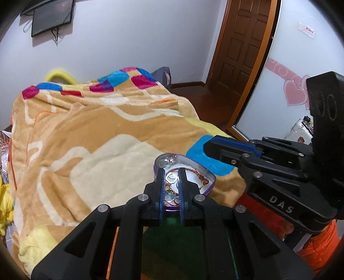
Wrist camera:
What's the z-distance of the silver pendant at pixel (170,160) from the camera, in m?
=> 0.217 m
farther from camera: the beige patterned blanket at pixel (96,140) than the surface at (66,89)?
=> no
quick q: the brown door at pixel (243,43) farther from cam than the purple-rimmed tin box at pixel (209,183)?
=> yes
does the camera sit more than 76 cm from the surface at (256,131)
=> yes
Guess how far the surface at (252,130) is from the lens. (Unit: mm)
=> 1071 mm
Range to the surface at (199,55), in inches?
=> 64.7 in
